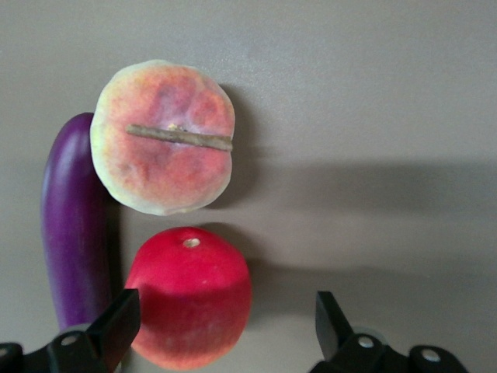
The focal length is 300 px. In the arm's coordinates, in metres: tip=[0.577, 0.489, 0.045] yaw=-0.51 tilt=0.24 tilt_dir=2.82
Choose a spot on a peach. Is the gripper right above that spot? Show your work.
Peach: at (156, 100)
Going straight down, the gripper lands at: (230, 297)
Error right in the picture ~ -0.026 m
Error up in the picture ~ 0.102 m
Picture right, in the arm's axes = (cos(yaw), sin(yaw)) = (cos(-0.51), sin(-0.51)) = (0.873, -0.488)
Picture up, in the arm's axes = (-sin(yaw), cos(yaw)) = (0.488, 0.873)
Move = error right * picture right + error up * picture up = -0.026 * (0.873, -0.488) + 0.102 * (0.488, 0.873) = (0.027, 0.102) m
Target = tip + move = (0.577, 0.489) + (0.027, 0.102) = (0.604, 0.591) m
Length of the move = sqrt(0.027**2 + 0.102**2) = 0.106 m
Lined up (within 0.02 m)? 0.106 >= 0.02, so no
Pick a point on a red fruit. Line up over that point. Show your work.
Red fruit: at (190, 277)
Going straight down, the gripper lands at: (230, 297)
Error right in the picture ~ -0.015 m
Error up in the picture ~ 0.017 m
Picture right, in the arm's axes = (cos(yaw), sin(yaw)) = (cos(-0.51), sin(-0.51)) = (0.873, -0.488)
Picture up, in the arm's axes = (-sin(yaw), cos(yaw)) = (0.488, 0.873)
Move = error right * picture right + error up * picture up = -0.015 * (0.873, -0.488) + 0.017 * (0.488, 0.873) = (-0.005, 0.022) m
Target = tip + move = (0.577, 0.489) + (-0.005, 0.022) = (0.572, 0.511) m
Length of the move = sqrt((-0.005)**2 + 0.022**2) = 0.023 m
Lined up to begin with (within 0.02 m)? 0.023 >= 0.02, so no
